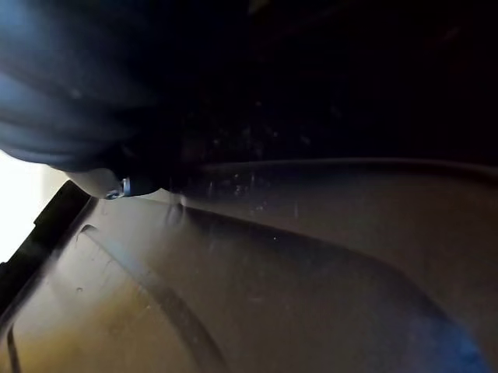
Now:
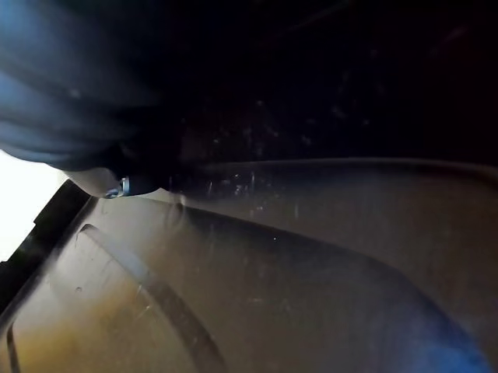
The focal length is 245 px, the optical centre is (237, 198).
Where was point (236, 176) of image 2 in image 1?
moved
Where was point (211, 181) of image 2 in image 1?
moved
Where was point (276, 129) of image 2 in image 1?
moved
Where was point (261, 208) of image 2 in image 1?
moved
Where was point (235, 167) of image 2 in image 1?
moved
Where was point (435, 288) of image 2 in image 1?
on the gripper
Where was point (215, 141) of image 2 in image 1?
moved
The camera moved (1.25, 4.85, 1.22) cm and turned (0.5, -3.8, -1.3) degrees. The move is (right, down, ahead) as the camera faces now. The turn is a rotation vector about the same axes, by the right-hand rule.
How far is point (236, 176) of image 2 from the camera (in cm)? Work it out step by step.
Same point in image 1: it moved, so can't triangulate
Depth by eye ≈ 10.8 cm
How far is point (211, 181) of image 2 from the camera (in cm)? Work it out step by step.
Same point in image 1: it moved, so can't triangulate
Depth by eye ≈ 11.5 cm
